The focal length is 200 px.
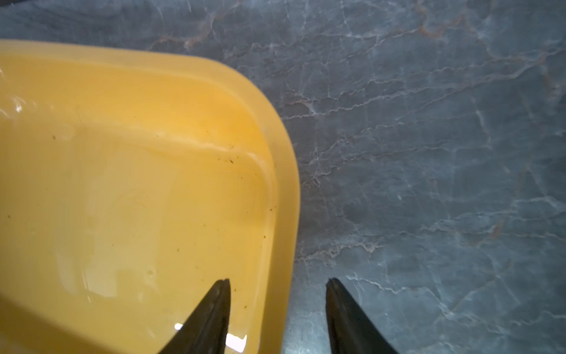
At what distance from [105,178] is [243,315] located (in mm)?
149

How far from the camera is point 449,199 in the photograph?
0.116 metres

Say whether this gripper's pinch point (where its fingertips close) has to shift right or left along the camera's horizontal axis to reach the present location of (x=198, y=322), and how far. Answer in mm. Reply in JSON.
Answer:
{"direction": "left", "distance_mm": 27}

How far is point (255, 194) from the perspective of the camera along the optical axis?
0.141 metres

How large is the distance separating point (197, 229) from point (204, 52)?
129mm

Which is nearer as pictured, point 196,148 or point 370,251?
point 370,251

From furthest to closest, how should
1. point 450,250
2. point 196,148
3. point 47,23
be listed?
point 47,23
point 196,148
point 450,250

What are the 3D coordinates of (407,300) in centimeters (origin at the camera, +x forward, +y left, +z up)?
(11.9, -7.9, -7.0)

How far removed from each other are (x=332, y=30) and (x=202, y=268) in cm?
18.2

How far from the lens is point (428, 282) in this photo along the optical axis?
0.117 metres

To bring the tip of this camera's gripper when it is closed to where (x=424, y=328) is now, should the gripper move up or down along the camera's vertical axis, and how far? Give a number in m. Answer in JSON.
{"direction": "down", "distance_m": 0.033}

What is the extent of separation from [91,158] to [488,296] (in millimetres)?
289

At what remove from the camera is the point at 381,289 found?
4.81 inches

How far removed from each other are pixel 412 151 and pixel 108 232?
0.230 meters

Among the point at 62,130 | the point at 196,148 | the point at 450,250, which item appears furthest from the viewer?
the point at 62,130

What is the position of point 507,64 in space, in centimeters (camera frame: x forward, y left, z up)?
(11.3, -13.2, 6.0)

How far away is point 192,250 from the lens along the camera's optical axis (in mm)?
147

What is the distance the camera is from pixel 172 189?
5.93 inches

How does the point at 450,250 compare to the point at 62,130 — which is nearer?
the point at 450,250

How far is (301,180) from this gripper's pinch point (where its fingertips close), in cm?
6.4

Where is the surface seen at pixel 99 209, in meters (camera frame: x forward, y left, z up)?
(0.162, 0.145, -0.025)

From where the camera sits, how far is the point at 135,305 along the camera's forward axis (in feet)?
0.507

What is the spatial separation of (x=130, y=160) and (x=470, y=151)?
234mm

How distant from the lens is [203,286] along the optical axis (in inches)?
5.70

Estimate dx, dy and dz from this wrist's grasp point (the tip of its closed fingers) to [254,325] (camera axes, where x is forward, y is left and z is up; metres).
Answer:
(0.042, 0.016, -0.046)

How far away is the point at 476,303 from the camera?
11.2 centimetres

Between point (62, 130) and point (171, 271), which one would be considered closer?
point (171, 271)
